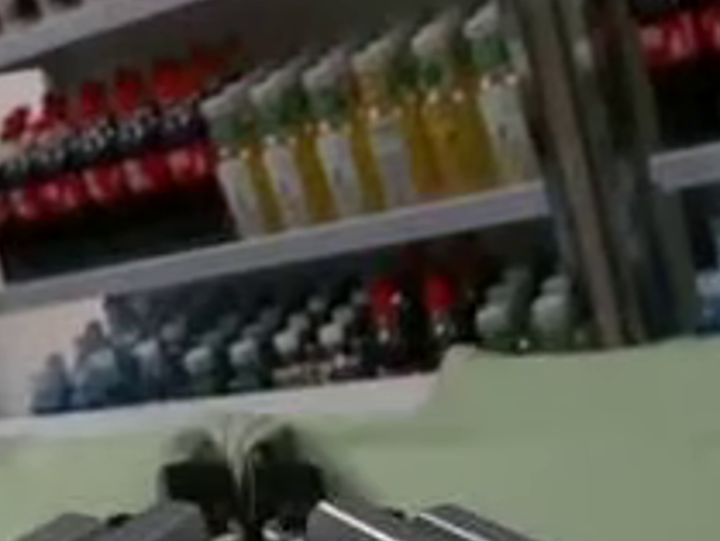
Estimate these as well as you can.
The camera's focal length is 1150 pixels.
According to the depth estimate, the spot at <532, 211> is 4 feet from the camera.
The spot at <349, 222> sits 5 feet from the camera.
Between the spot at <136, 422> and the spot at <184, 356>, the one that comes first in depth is the spot at <136, 422>.
